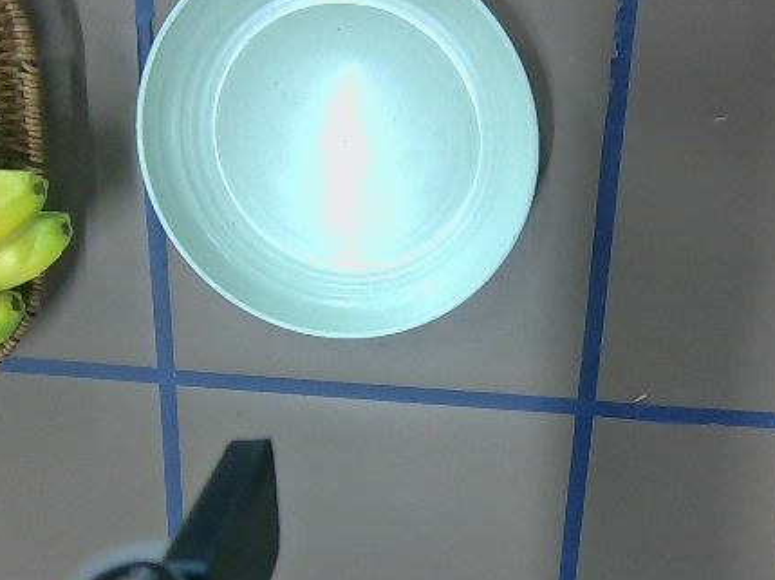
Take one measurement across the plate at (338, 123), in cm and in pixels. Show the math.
Physical span ~ 19.7 cm
Edge pixels: (138, 135), (537, 135)
Apparent span = 537 - 138 = 399 px
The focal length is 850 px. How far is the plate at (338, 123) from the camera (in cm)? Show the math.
Depth = focal length * physical span / apparent span = 850 * 19.7 / 399 = 42.0 cm
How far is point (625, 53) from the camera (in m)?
0.413
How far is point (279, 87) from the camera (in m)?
0.425
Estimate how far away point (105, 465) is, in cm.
50.9
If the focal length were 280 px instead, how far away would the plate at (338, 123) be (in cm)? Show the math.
Depth = focal length * physical span / apparent span = 280 * 19.7 / 399 = 13.8 cm
